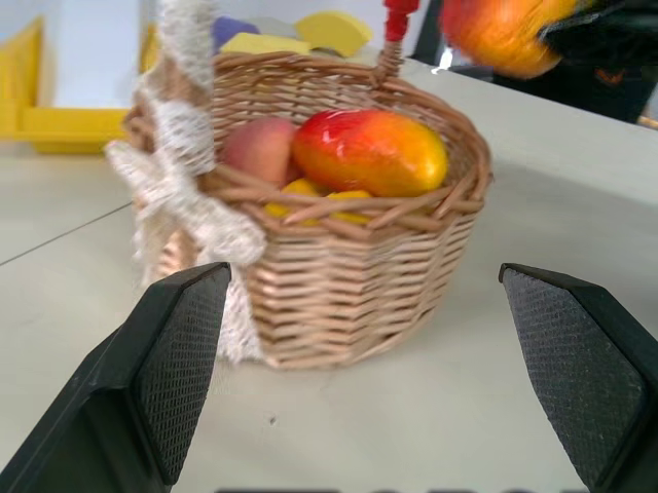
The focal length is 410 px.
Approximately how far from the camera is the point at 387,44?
0.274 metres

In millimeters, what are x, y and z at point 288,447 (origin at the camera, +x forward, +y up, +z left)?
(177, -88, 18)

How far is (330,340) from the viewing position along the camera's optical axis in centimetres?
19.7

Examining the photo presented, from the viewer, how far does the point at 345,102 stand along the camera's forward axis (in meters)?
0.307

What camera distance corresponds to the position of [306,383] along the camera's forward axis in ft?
0.666

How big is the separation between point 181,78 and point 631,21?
0.544ft

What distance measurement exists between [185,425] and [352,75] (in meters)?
0.273

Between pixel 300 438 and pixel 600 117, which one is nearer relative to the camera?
pixel 300 438

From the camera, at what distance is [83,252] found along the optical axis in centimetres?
25.9

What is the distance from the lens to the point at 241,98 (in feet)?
0.955

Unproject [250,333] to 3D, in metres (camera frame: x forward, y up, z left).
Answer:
(0.189, -0.040, 0.037)

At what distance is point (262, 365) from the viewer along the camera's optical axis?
20.8cm

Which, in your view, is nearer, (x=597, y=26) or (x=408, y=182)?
(x=597, y=26)

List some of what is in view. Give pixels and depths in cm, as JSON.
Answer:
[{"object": "red-yellow mango", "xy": [372, 153], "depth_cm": 22.4}, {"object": "pink apple", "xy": [259, 148], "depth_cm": 27.3}]

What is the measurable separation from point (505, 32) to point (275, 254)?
131 millimetres

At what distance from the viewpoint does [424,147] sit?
21.6cm

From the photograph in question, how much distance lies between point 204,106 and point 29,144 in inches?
12.52

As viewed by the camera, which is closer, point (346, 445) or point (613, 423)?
point (613, 423)
